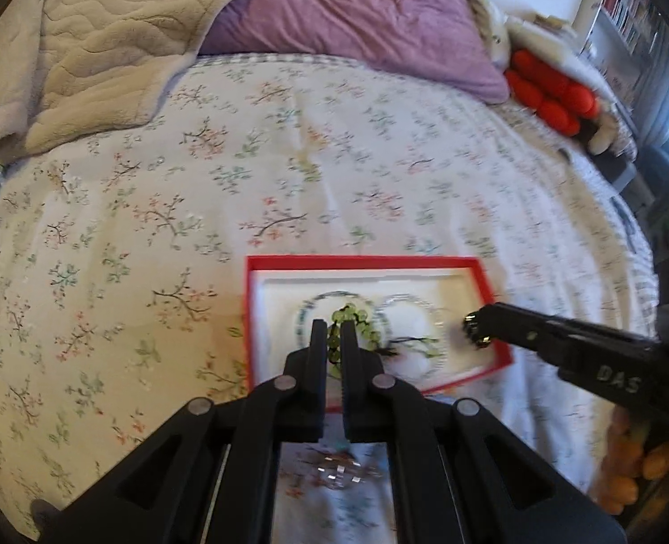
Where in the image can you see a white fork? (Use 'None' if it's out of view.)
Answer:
None
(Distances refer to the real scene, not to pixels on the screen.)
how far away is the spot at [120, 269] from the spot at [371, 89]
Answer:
40.1 cm
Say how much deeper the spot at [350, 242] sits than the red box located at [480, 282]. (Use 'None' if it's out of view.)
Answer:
4.8 cm
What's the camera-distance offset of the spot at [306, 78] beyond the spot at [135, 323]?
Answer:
15.7 cm
